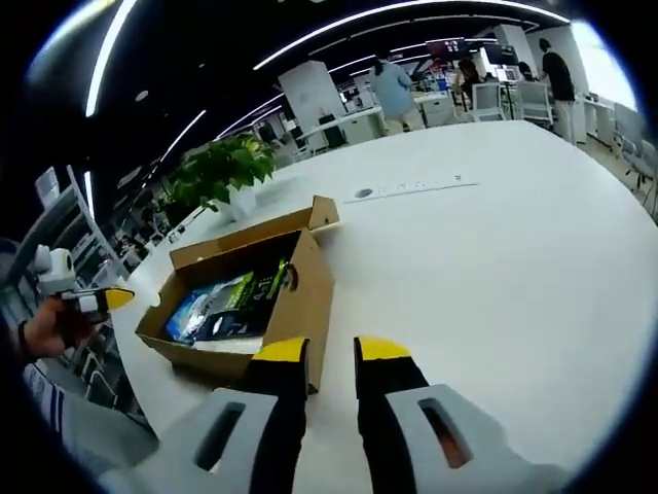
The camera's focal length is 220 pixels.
more remote of the spot at pixel (x=241, y=239) and the spot at pixel (x=254, y=307) - the spot at pixel (x=241, y=239)
more remote of the spot at pixel (x=472, y=105) and the spot at pixel (x=225, y=149) - the spot at pixel (x=472, y=105)
more remote of the spot at pixel (x=228, y=362) and the spot at pixel (x=470, y=103) - the spot at pixel (x=470, y=103)
the spot at pixel (x=196, y=338) distance to camera - 19.8 cm
